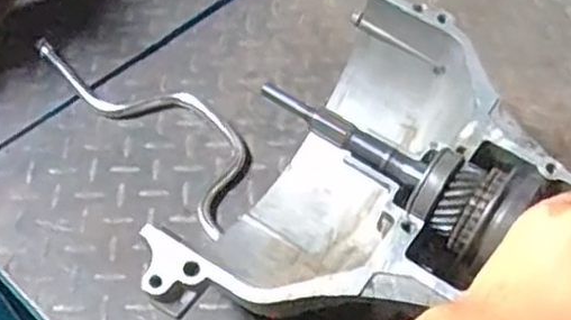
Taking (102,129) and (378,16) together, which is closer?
(378,16)

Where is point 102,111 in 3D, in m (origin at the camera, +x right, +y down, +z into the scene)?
(-0.170, -0.045, 0.688)

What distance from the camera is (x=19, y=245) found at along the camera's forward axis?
0.593 metres

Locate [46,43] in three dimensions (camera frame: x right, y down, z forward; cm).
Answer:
(-24.5, -12.0, 76.1)

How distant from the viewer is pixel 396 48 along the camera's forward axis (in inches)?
23.09

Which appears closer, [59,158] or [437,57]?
[437,57]

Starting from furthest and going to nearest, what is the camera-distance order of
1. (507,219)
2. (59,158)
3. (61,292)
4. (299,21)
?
1. (299,21)
2. (59,158)
3. (61,292)
4. (507,219)

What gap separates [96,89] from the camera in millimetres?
713

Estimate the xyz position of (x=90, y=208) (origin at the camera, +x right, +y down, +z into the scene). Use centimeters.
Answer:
(-16.2, 4.0, 61.6)

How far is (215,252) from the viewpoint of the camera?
0.551 m

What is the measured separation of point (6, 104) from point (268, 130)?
256 millimetres

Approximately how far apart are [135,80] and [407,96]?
0.278m

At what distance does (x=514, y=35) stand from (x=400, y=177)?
1.150 feet

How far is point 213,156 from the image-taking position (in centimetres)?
64.8

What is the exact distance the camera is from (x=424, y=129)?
58.1 cm

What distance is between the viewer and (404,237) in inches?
17.58

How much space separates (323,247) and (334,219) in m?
0.029

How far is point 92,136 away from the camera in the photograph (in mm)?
670

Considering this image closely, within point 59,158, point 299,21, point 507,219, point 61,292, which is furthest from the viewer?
point 299,21

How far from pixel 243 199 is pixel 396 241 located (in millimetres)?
196

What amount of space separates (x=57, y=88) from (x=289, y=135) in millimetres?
234

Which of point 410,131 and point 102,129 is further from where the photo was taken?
point 102,129

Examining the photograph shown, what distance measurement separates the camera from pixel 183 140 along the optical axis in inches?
26.19
